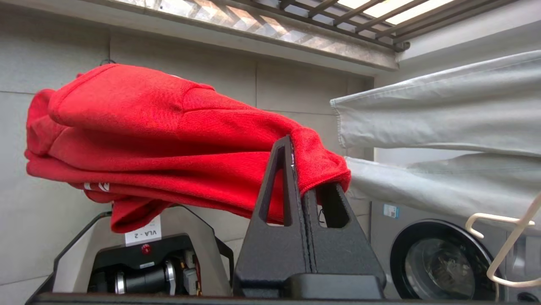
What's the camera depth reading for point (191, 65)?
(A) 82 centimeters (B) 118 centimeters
B
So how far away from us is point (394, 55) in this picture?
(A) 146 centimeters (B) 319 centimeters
A
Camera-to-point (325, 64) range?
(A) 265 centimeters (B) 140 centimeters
B
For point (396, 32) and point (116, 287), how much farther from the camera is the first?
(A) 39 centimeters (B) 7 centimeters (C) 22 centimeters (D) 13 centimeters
A
